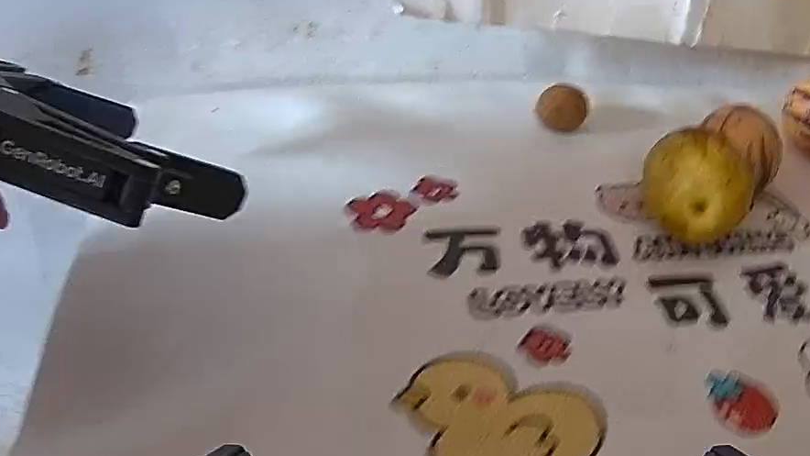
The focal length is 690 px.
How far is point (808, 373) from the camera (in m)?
0.256
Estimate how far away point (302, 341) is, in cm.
25.5
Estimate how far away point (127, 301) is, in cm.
26.5
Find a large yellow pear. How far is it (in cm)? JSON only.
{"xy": [695, 173], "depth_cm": 27.7}
